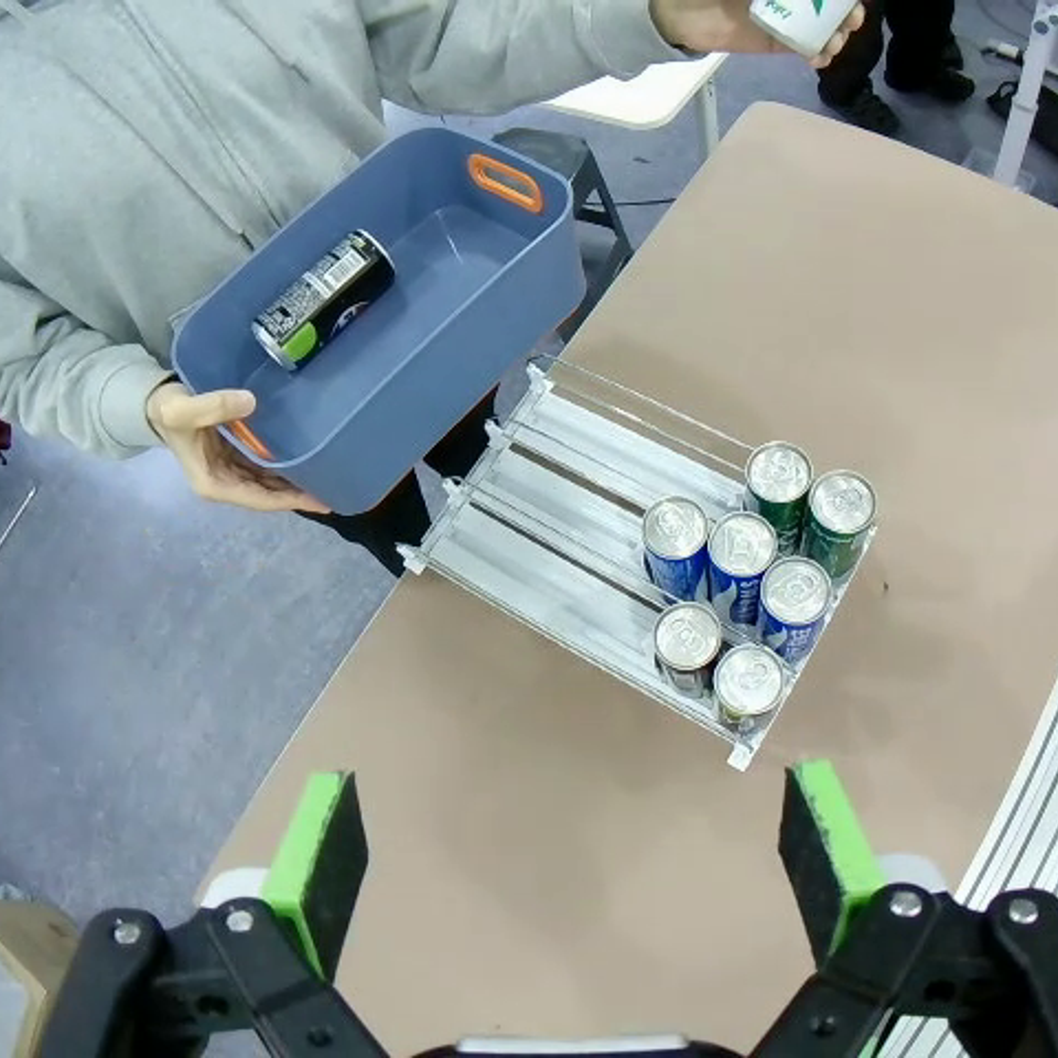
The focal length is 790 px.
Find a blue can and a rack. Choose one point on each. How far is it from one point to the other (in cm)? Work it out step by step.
Blue can: pixel (675, 523), depth ≈ 59.3 cm
Rack: pixel (538, 530), depth ≈ 75.8 cm
Gap across the image ≈ 11.0 cm
Depth gap = 75.8 - 59.3 = 16.5 cm
Straight-line distance = √(gap across the image² + depth gap²) = √(11.0² + 16.5²) = 19.8 cm
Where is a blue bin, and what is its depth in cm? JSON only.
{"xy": [474, 225], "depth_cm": 62.5}
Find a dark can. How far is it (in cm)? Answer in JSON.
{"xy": [353, 276], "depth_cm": 56.2}
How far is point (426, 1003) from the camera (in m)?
0.614
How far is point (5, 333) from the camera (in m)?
0.525
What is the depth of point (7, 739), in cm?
178.9
